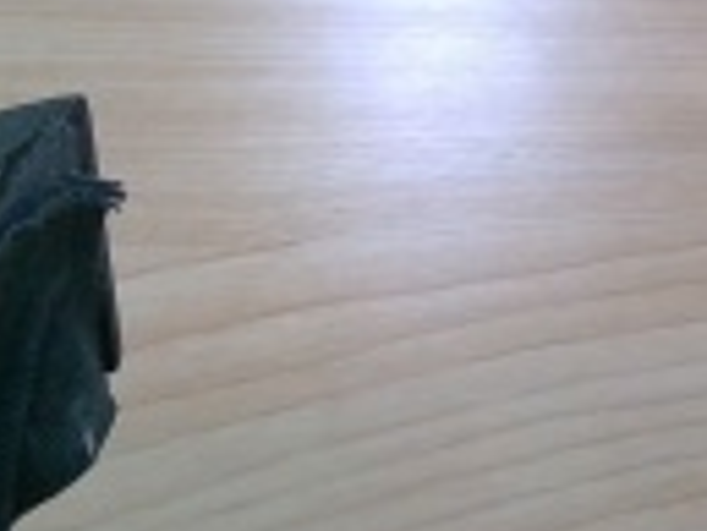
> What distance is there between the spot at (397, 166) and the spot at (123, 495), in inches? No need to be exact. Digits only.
3
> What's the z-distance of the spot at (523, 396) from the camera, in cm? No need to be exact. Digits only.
18
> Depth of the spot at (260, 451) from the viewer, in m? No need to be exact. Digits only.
0.17
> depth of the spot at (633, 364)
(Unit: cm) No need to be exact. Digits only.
18
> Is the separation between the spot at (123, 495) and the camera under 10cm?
no
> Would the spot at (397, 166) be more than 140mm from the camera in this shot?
yes
